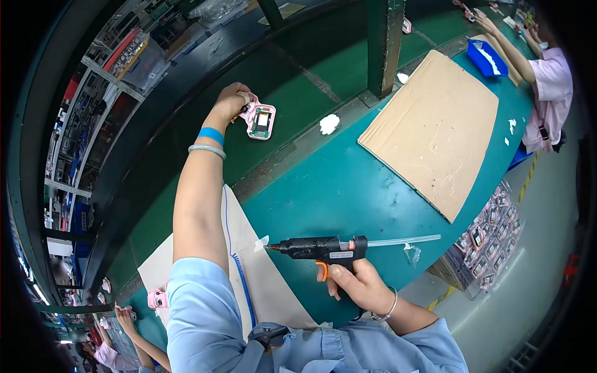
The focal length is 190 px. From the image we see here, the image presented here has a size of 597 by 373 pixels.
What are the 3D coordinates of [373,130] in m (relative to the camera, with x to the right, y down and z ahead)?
(0.137, -0.096, 0.331)

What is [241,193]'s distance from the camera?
1.238ft

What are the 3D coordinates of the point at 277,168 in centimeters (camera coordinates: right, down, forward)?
(-4.4, -2.5, 37.1)

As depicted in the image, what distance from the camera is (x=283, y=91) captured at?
436mm

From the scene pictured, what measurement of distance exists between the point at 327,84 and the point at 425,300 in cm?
123.2

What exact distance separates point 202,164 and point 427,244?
1.308 ft

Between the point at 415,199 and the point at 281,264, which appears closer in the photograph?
the point at 415,199

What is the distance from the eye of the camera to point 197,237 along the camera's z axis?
0.22 metres

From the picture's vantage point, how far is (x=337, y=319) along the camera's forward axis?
0.28 metres

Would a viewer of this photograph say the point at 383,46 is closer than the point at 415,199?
Yes

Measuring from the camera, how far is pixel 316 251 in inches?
8.77

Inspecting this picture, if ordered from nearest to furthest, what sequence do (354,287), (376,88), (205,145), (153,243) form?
(354,287), (205,145), (376,88), (153,243)

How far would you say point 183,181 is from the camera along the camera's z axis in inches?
9.69

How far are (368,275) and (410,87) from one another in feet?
1.24

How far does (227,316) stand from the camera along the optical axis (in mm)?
167

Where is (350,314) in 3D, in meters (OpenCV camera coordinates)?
(0.093, 0.248, 0.282)

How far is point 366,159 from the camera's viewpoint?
32.9 centimetres

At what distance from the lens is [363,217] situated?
0.31 m

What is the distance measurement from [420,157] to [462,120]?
0.528 feet

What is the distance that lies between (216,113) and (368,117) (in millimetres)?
294

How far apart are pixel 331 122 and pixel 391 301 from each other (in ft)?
1.11

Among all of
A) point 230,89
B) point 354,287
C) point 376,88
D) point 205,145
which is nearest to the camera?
point 354,287

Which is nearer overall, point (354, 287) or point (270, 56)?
point (354, 287)
